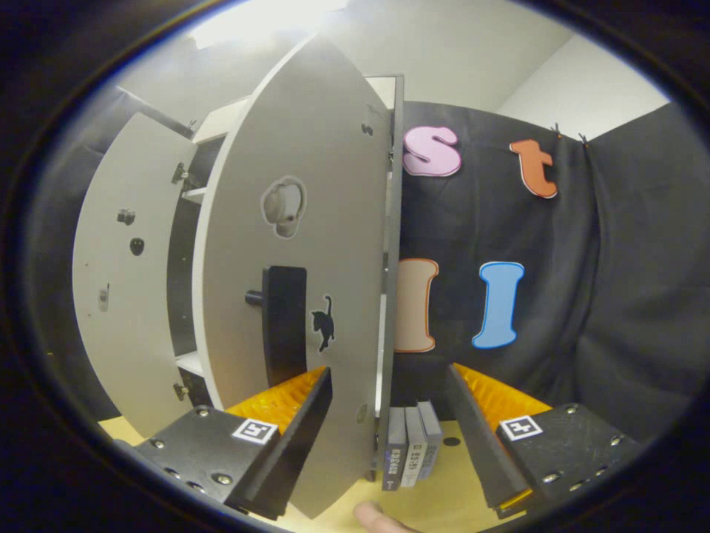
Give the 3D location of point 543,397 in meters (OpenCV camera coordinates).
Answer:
(0.746, 0.618, 0.590)

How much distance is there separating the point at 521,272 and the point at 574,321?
343 mm

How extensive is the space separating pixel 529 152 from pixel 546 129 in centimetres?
24.0

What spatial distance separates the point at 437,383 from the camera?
0.67 metres

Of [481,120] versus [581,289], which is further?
[481,120]

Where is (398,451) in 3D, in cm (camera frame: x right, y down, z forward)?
(6.6, 40.3, 31.6)

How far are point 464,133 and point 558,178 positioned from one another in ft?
1.35

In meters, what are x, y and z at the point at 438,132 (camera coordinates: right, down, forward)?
(0.277, -0.541, 0.675)

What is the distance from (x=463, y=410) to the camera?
0.312 ft

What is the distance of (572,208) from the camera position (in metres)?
0.57

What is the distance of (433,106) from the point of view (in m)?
0.69

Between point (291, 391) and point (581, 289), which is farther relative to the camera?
point (581, 289)

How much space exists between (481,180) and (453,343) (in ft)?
2.01

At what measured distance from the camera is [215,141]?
0.45 metres

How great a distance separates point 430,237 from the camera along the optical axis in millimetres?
676

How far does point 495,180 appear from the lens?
63.8cm

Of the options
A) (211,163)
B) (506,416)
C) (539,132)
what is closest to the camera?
(506,416)

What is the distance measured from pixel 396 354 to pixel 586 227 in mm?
887

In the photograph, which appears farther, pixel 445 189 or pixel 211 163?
pixel 445 189

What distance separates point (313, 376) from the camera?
136mm

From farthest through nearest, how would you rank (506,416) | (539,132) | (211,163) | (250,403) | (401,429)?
(539,132) > (211,163) > (401,429) > (250,403) > (506,416)

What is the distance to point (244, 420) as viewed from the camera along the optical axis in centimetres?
7.2

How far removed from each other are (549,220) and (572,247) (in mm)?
143
